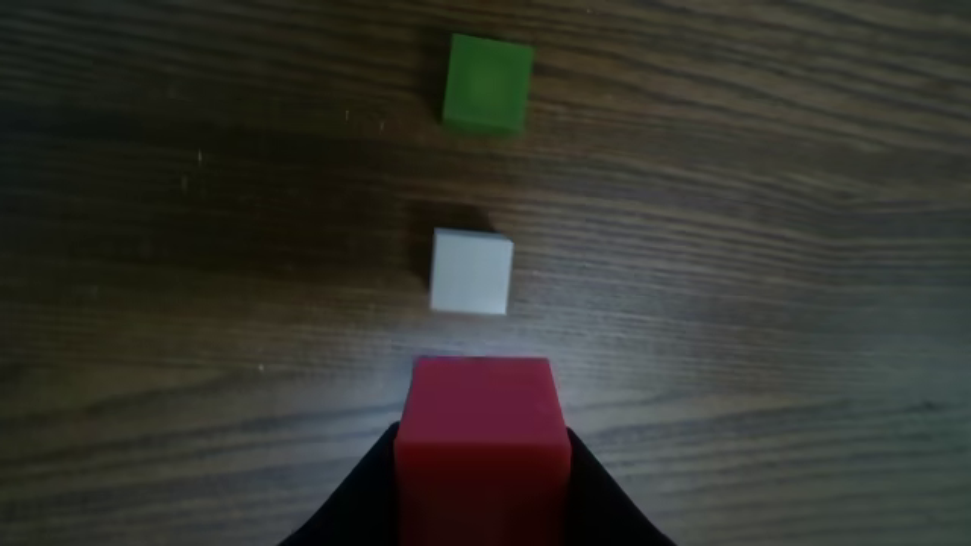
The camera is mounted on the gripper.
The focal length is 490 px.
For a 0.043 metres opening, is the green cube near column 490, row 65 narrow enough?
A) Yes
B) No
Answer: A
